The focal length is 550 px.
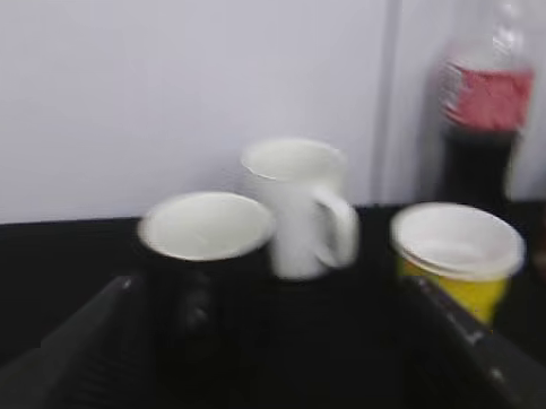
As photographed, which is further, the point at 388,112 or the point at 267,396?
the point at 388,112

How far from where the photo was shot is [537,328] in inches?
14.95

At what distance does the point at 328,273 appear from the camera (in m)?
0.436

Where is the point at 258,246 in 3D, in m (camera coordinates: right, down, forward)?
(-0.009, 0.026, 0.340)

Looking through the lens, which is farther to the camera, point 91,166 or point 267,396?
point 91,166

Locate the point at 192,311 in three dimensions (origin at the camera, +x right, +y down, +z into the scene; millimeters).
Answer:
(-45, 59, 314)

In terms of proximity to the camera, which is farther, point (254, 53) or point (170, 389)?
point (254, 53)

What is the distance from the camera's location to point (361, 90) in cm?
50.3

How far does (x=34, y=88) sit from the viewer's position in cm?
47.5

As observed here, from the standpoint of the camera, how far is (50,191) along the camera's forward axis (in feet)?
1.697

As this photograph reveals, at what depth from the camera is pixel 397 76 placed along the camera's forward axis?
1.640ft

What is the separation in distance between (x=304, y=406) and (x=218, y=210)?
13.9cm

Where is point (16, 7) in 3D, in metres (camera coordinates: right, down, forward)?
(-0.210, -0.161, 0.444)

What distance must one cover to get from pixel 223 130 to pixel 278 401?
0.261 metres

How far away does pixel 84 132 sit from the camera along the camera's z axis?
0.497 metres

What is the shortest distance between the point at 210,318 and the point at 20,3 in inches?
12.21

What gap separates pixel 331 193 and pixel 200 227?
101 millimetres

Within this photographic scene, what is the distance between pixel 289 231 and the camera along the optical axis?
0.421 meters

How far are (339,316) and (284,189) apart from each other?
0.321 feet

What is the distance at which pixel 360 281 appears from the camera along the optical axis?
1.403ft

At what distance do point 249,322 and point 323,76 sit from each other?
0.806ft
